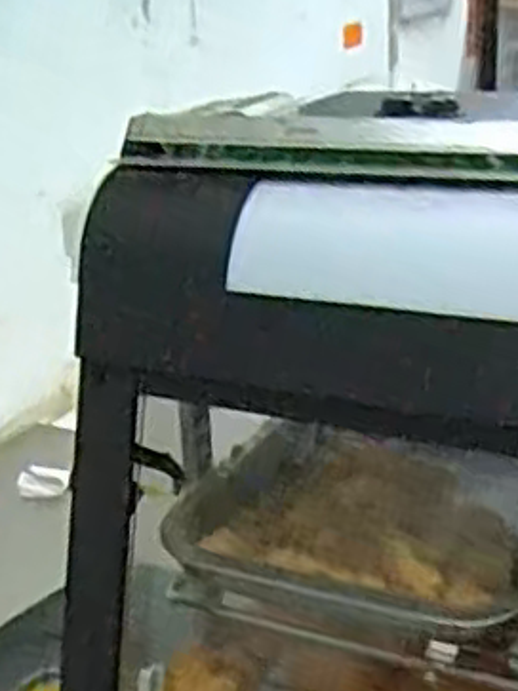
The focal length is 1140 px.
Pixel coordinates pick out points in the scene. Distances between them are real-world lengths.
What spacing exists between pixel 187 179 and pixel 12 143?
49.94 inches

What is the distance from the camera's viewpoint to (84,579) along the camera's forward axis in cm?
62.9

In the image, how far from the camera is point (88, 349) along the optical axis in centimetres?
61.5

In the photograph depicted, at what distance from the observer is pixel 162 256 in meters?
0.616

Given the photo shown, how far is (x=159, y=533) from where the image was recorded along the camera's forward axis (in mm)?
644

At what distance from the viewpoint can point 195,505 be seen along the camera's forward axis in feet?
2.185

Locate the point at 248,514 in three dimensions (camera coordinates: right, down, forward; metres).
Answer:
(-0.007, 0.101, 0.680)

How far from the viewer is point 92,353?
0.617 meters

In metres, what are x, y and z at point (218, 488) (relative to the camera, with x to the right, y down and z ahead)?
(-0.025, 0.085, 0.679)

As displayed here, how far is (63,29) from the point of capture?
183.9 cm

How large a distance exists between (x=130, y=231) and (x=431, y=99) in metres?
0.241

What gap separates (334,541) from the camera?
0.659m

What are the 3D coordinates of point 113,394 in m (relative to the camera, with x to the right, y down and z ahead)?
(-0.080, 0.027, 0.619)

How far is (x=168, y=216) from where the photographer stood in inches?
24.11
